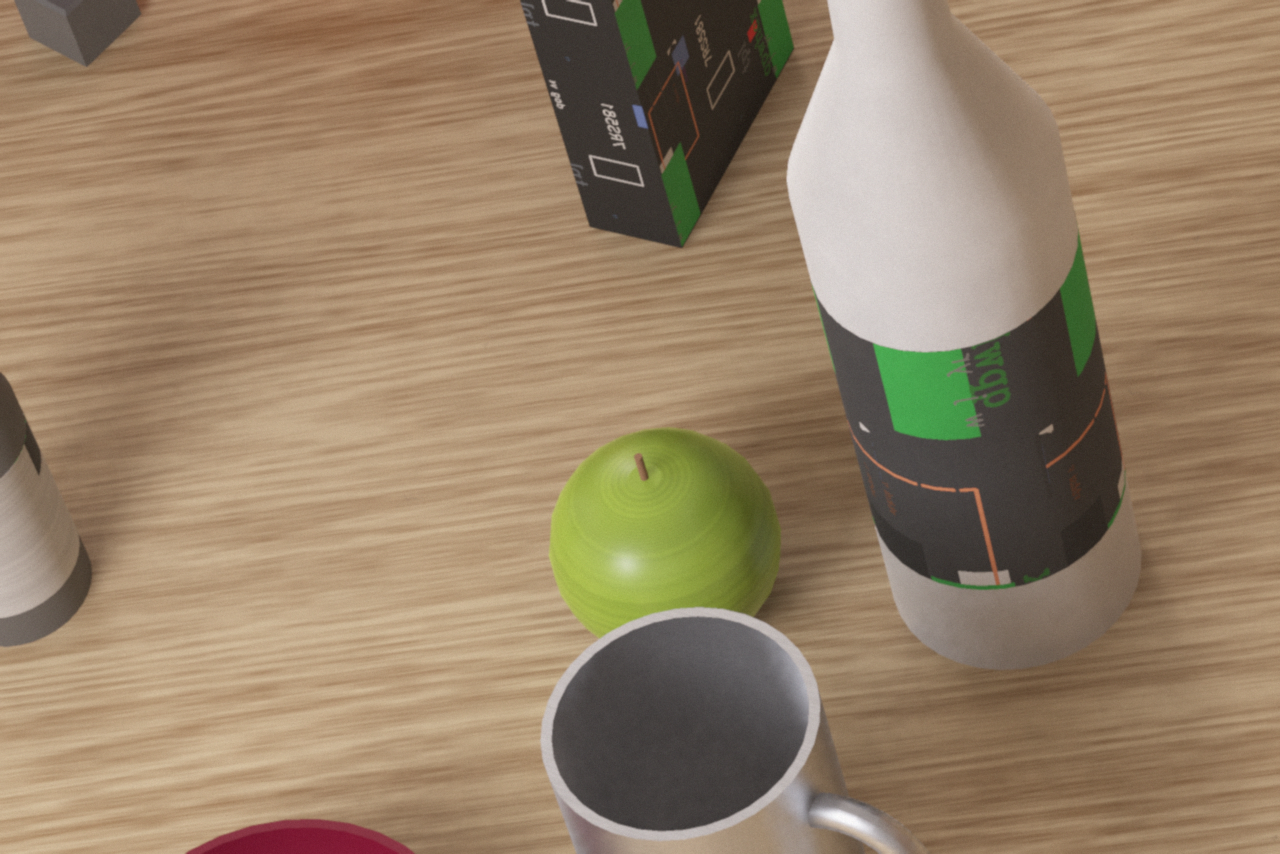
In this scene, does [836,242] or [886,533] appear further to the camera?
[886,533]

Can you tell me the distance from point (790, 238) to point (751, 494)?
151 millimetres

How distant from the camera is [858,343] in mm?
1423

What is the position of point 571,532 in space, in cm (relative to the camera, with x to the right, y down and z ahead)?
(-2.0, 3.1, 151.9)

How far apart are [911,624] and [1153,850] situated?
11.0cm

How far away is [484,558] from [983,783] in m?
0.185

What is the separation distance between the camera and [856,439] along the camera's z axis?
1477 millimetres

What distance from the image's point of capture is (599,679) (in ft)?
4.662

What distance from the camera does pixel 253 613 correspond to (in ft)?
5.232

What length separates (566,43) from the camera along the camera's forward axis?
1.592 meters

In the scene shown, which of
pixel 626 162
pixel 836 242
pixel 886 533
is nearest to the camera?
pixel 836 242

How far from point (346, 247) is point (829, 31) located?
176 mm

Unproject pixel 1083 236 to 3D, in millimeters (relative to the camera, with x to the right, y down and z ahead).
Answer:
(140, -60, 1625)

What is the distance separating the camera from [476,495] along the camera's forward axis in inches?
63.27

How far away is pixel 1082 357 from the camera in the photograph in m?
1.445

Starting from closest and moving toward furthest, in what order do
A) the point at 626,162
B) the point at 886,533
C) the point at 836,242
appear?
the point at 836,242 < the point at 886,533 < the point at 626,162

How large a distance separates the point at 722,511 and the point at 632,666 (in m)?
0.098

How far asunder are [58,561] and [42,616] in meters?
0.020

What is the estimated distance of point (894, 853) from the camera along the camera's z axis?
1.382m

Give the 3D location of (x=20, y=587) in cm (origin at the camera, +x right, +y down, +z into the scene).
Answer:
(-19.1, 5.0, 158.5)

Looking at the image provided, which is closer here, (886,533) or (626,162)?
(886,533)

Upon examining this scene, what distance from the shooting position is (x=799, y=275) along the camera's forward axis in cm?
163.8
